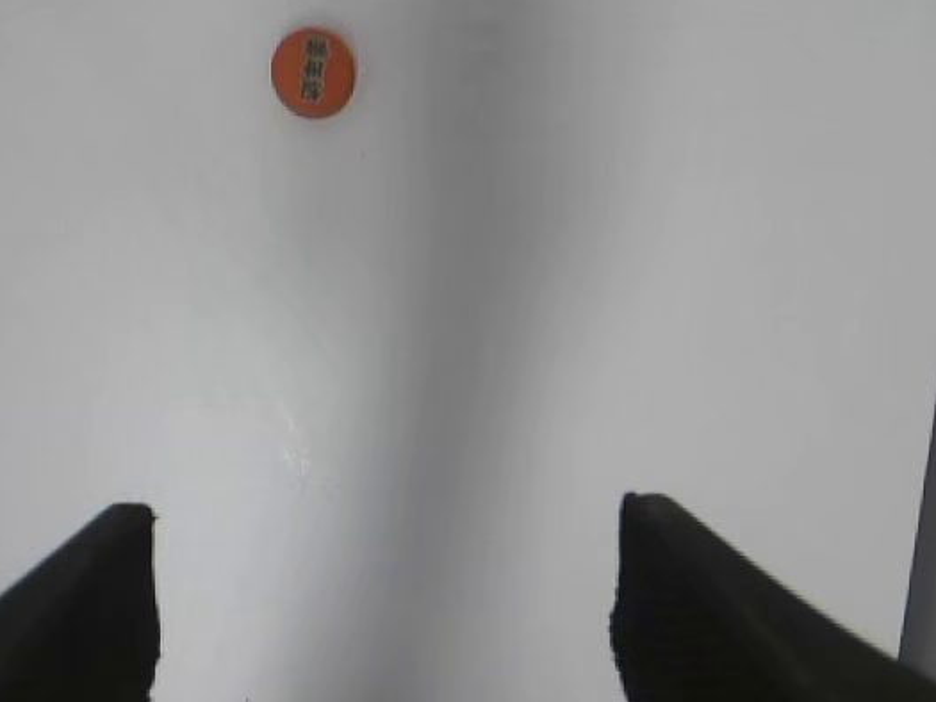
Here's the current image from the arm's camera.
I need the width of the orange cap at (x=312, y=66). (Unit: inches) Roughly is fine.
1 inch
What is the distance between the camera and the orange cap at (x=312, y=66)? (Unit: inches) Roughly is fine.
11 inches
